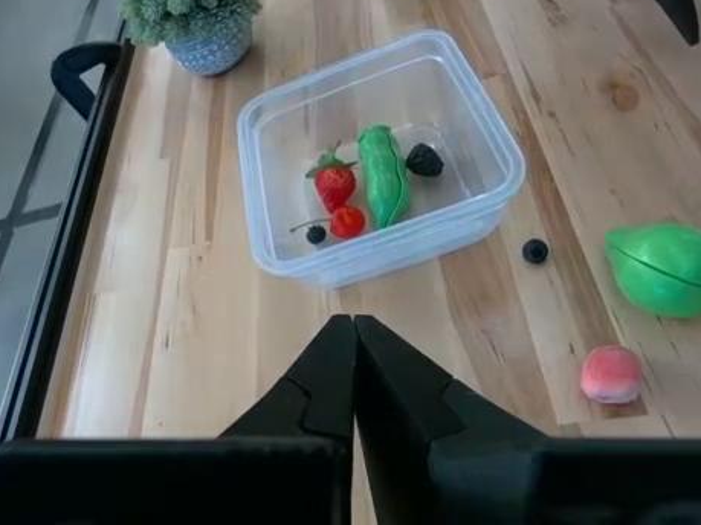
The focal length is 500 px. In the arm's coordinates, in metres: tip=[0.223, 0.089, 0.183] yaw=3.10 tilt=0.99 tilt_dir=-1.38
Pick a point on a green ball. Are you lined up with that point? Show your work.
Green ball: pixel (669, 264)
Going straight down, the gripper lands at: (460, 485)
Offset right in the picture ≈ 0.120 m
Offset up in the picture ≈ 0.086 m
Picture right, in the arm's axes = (cos(yaw), sin(yaw)) = (cos(3.10), sin(3.10)) = (-0.999, 0.042)
Picture up, in the arm's axes = (-sin(yaw), cos(yaw)) = (-0.042, -0.999)
Move = offset right × picture right + offset up × picture up = 0.120 × (-0.999, 0.042) + 0.086 × (-0.042, -0.999) = (-0.123, -0.081) m
Target = tip + move = (0.223, 0.089) + (-0.123, -0.081) = (0.100, 0.008) m
Length of the move = √((-0.123)² + (-0.081)²) = 0.147 m
Lined up (within 0.02 m)? 0.147 ≥ 0.02, so no
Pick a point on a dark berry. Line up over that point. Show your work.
Dark berry: pixel (425, 164)
Going straight down, the gripper lands at: (460, 485)
Offset right in the picture ≈ 0.011 m, after correcting for the viewing angle (in raw pixels, the point is left of the landing spot)
Offset up in the picture ≈ 0.212 m
Picture right, in the arm's axes = (cos(yaw), sin(yaw)) = (cos(3.10), sin(3.10)) = (-0.999, 0.042)
Picture up, in the arm's axes = (-sin(yaw), cos(yaw)) = (-0.042, -0.999)
Move = offset right × picture right + offset up × picture up = 0.011 × (-0.999, 0.042) + 0.212 × (-0.042, -0.999) = (-0.020, -0.211) m
Target = tip + move = (0.223, 0.089) + (-0.020, -0.211) = (0.203, -0.122) m
Length of the move = √((-0.020)² + (-0.211)²) = 0.212 m
Lined up already (within 0.02 m)? 0.212 ≥ 0.02, so no
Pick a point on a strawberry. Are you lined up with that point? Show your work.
Strawberry: pixel (333, 174)
Going straight down, the gripper lands at: (460, 485)
Offset right in the picture ≈ -0.055 m
Offset up in the picture ≈ 0.212 m
Picture right, in the arm's axes = (cos(yaw), sin(yaw)) = (cos(3.10), sin(3.10)) = (-0.999, 0.042)
Picture up, in the arm's axes = (-sin(yaw), cos(yaw)) = (-0.042, -0.999)
Move = offset right × picture right + offset up × picture up = -0.055 × (-0.999, 0.042) + 0.212 × (-0.042, -0.999) = (0.046, -0.214) m
Target = tip + move = (0.223, 0.089) + (0.046, -0.214) = (0.269, -0.125) m
Length of the move = √(0.046² + (-0.214)²) = 0.219 m
Lined up (within 0.02 m)? 0.219 ≥ 0.02, so no
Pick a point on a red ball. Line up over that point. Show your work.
Red ball: pixel (611, 365)
Going straight down, the gripper lands at: (460, 485)
Offset right in the picture ≈ 0.085 m
Offset up in the picture ≈ 0.049 m
Picture right, in the arm's axes = (cos(yaw), sin(yaw)) = (cos(3.10), sin(3.10)) = (-0.999, 0.042)
Picture up, in the arm's axes = (-sin(yaw), cos(yaw)) = (-0.042, -0.999)
Move = offset right × picture right + offset up × picture up = 0.085 × (-0.999, 0.042) + 0.049 × (-0.042, -0.999) = (-0.087, -0.045) m
Target = tip + move = (0.223, 0.089) + (-0.087, -0.045) = (0.136, 0.044) m
Length of the move = √((-0.087)² + (-0.045)²) = 0.098 m
Lined up already (within 0.02 m)? 0.098 ≥ 0.02, so no
